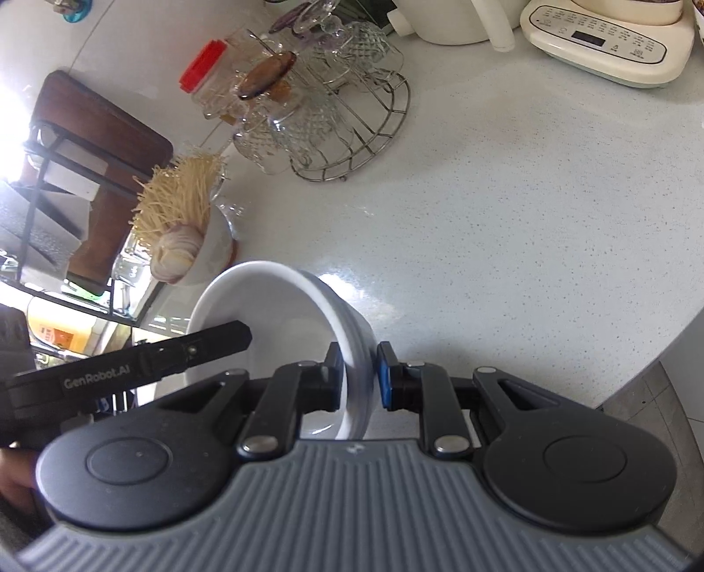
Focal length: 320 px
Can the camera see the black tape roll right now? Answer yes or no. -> no
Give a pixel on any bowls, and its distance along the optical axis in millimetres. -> column 273, row 308, 179mm
